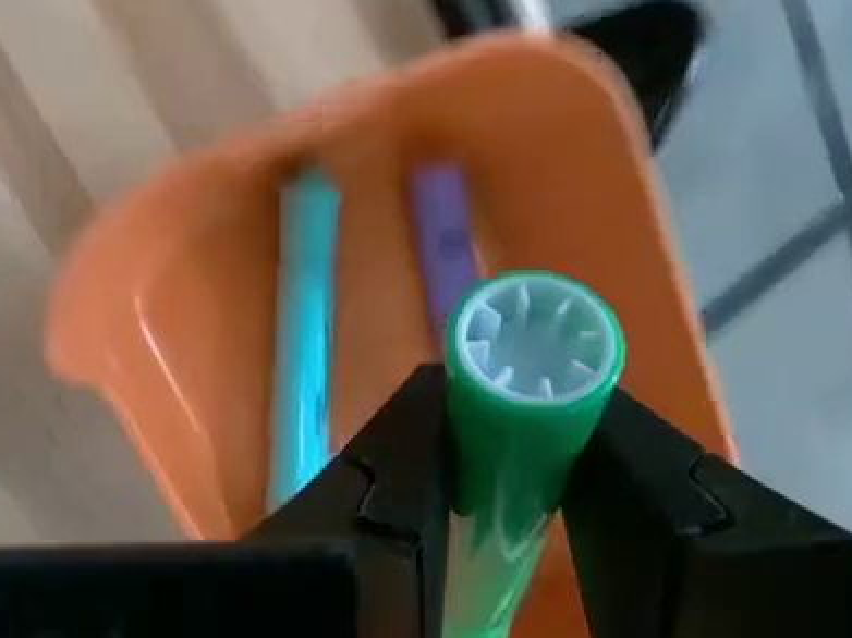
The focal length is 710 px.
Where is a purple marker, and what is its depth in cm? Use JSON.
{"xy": [439, 183], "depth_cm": 22.6}
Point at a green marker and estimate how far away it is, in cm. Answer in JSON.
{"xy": [537, 345], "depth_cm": 8.0}
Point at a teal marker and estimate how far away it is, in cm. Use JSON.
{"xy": [299, 432], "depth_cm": 21.6}
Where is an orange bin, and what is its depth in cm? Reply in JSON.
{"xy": [510, 105], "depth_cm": 19.2}
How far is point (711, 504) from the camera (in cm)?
6.3
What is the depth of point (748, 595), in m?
0.048
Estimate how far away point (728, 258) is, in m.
1.551
